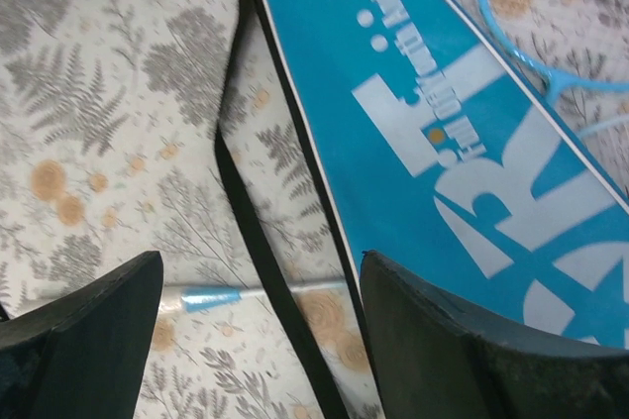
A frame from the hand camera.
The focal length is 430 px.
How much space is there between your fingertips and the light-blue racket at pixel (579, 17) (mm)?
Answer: 347 mm
